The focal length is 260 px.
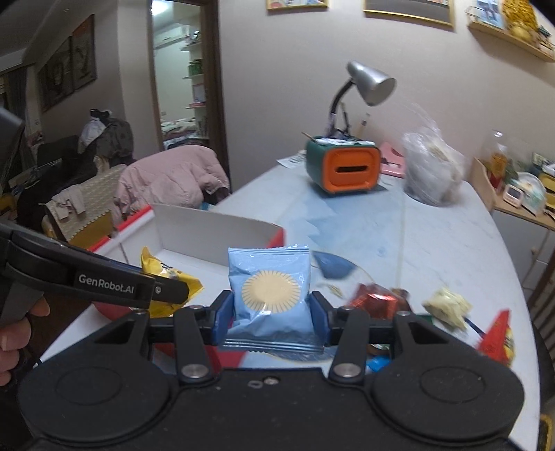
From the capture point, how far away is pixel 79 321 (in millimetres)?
348

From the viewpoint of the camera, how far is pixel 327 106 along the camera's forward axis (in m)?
1.02

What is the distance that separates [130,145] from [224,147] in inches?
50.25

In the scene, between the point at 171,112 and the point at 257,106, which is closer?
the point at 257,106

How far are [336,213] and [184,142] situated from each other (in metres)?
3.21

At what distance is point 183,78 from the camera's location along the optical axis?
107.12 inches

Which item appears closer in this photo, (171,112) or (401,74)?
(401,74)

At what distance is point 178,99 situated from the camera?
3154 millimetres

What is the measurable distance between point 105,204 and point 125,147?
464mm

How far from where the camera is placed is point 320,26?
828 mm

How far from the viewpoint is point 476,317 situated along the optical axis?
0.32 meters

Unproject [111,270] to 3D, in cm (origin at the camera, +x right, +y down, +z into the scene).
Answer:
(-8.4, 1.7, 11.5)

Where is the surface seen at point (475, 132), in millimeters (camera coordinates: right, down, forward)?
(835, -429, 756)

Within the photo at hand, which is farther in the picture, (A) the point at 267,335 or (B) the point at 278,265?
(B) the point at 278,265

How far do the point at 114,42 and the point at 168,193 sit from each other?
5.140 ft

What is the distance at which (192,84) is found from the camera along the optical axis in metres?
2.83

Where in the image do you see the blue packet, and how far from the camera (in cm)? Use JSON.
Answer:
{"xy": [269, 295], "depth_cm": 13.9}

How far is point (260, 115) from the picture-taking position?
1194mm
